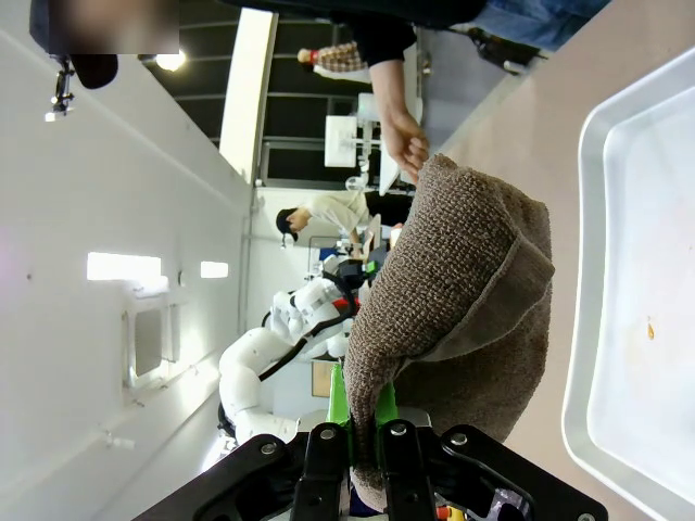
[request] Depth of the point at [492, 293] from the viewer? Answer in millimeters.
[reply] 121 mm.
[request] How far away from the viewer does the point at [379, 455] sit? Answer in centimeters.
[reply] 10.9 cm.
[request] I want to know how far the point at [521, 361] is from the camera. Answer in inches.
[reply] 6.1 in.
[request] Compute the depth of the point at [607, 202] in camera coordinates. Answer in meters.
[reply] 0.381 m.
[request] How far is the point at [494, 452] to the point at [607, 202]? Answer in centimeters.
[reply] 41.3 cm.
